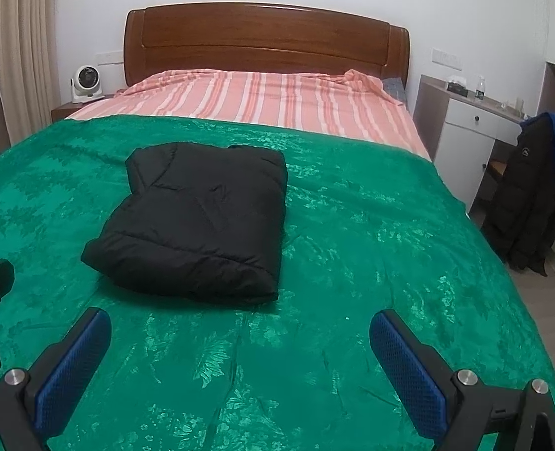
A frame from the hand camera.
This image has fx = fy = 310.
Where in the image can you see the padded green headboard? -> Not in the image.
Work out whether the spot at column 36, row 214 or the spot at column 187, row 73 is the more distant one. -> spot at column 187, row 73
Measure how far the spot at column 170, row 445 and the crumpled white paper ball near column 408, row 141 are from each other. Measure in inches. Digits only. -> No crumpled white paper ball in this image.
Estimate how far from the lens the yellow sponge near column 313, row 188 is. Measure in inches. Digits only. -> Not in this picture.
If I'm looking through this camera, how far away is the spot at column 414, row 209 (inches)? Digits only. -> 28.9
